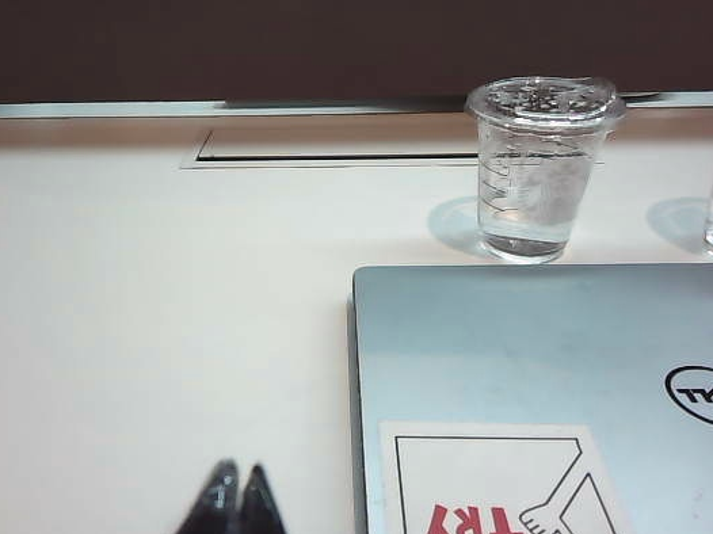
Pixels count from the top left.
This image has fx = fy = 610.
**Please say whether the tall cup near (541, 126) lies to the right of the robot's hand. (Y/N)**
Y

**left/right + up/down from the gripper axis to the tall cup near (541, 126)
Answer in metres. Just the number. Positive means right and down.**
(+0.148, +0.039)

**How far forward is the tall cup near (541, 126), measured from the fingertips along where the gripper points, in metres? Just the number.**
0.289

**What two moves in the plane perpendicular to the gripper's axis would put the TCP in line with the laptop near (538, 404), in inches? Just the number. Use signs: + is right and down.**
(+4.6, +5.0)

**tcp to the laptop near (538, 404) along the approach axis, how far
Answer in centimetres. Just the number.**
15.1

